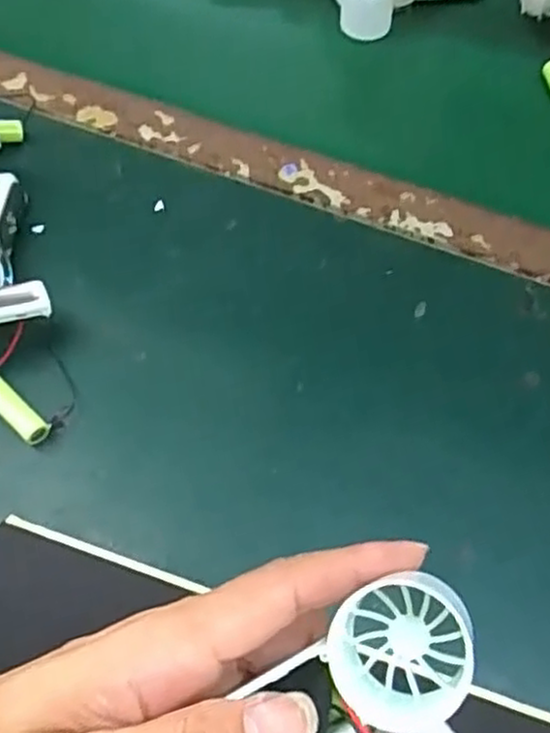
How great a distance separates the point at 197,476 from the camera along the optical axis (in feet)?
1.33

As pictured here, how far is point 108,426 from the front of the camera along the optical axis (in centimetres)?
41.6

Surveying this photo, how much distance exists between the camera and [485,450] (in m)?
0.40

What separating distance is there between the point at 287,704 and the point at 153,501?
0.20 m

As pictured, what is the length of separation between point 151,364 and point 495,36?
380 millimetres

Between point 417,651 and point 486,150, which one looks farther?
point 486,150

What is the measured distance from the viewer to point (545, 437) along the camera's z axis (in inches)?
15.91

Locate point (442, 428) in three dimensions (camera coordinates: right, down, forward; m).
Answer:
(0.093, 0.035, 0.410)

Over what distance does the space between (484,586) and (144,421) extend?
202 millimetres

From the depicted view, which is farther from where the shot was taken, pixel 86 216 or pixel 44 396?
pixel 86 216

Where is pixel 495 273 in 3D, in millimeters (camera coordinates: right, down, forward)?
(138, -58, 459)

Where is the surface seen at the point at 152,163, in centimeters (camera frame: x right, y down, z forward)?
(-8.4, -14.0, 51.4)

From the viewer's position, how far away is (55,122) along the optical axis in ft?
1.76

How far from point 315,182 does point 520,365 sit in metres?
0.18

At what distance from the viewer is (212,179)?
0.50m

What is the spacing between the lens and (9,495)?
1.303ft

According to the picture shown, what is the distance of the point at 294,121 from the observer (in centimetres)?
63.2

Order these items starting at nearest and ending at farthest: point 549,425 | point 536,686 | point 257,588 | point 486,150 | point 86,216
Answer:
point 257,588
point 536,686
point 549,425
point 86,216
point 486,150

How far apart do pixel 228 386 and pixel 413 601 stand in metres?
0.22

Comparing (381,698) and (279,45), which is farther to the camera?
(279,45)

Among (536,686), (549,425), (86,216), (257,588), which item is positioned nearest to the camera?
(257,588)

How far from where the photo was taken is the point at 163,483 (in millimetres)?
403

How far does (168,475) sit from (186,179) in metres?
0.21
